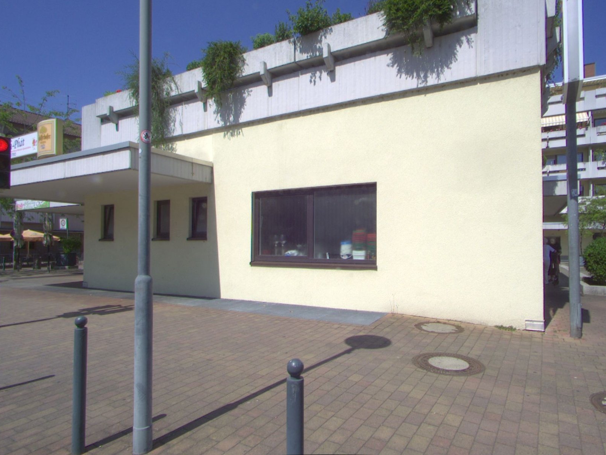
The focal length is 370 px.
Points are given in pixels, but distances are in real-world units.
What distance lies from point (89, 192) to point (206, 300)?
5.55m

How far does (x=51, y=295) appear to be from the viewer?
9.53m

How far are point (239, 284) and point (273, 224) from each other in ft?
8.26

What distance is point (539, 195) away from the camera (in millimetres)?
5458

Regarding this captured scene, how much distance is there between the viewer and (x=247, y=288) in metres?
8.35

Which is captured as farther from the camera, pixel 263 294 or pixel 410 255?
pixel 263 294

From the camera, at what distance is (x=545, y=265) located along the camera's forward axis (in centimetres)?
535

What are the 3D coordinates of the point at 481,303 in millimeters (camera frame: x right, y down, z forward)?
(2888, 1177, 5812)

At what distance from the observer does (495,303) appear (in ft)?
18.7

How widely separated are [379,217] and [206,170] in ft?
14.2

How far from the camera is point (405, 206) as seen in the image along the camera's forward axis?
653 centimetres

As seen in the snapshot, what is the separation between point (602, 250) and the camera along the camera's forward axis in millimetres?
9704

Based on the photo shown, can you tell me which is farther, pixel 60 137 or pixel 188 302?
pixel 60 137

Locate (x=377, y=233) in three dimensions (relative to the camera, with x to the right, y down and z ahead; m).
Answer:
(1.37, 0.11, 6.74)

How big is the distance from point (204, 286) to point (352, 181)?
4392 mm

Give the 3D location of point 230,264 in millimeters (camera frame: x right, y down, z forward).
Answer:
(-1643, 813, 8625)

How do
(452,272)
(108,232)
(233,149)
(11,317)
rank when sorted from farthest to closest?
1. (108,232)
2. (233,149)
3. (11,317)
4. (452,272)

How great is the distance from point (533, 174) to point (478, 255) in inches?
56.4

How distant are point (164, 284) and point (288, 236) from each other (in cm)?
359

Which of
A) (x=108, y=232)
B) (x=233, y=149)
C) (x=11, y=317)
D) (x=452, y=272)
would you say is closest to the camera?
(x=452, y=272)

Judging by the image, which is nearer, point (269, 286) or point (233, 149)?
point (269, 286)

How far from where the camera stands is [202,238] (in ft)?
29.6

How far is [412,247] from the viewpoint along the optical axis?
6.45 meters
